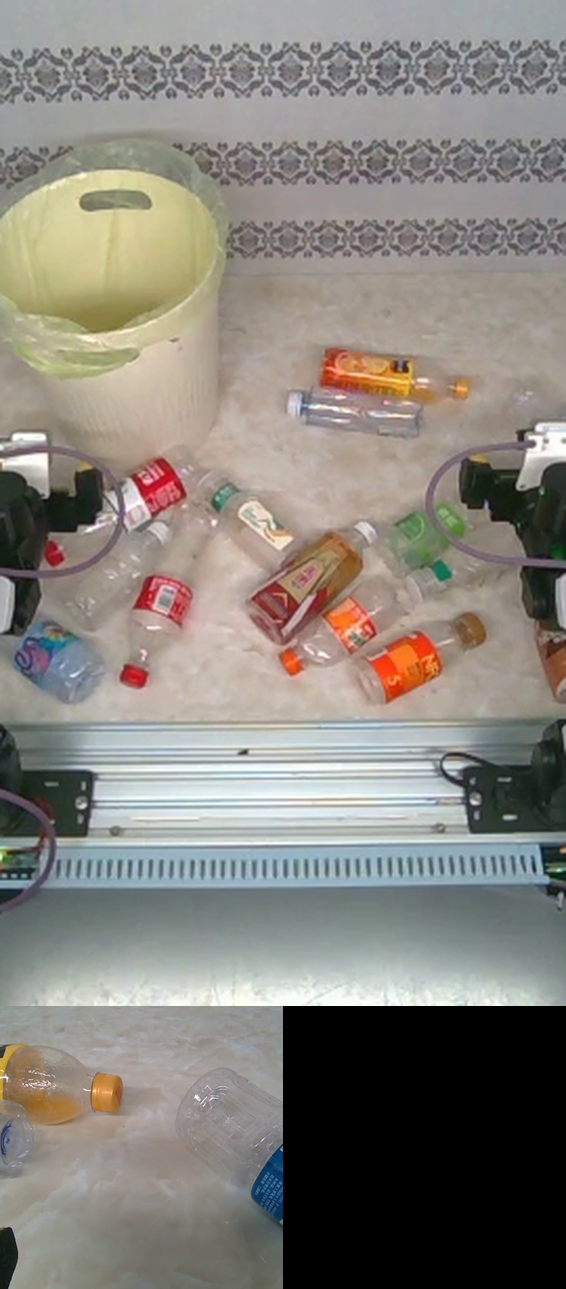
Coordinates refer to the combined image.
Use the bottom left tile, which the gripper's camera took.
Q: How far is the orange-labelled bottle at x=10, y=1076 beyond where the jaws currently end, along the gripper axis? Use a full sentence.
A: Along the tool axis, the orange-labelled bottle at x=10, y=1076 sits beyond the tool tip by 141 millimetres.
Q: Does the orange-labelled bottle at x=10, y=1076 lie left or right of the jaws? Use a full sentence.
A: Relative to the gripper, the orange-labelled bottle at x=10, y=1076 is on the left.
